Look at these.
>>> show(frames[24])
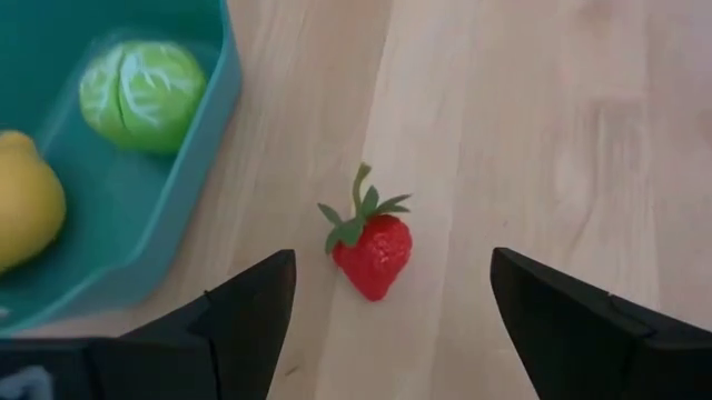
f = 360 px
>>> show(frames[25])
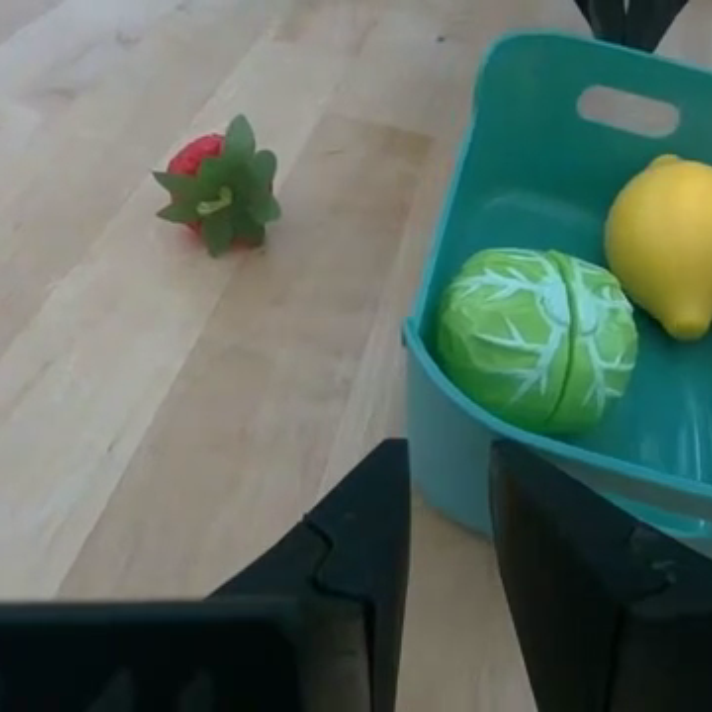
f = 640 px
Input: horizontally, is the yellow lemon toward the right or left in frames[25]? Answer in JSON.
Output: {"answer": "right"}
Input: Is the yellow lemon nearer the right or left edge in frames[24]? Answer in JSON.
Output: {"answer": "left"}
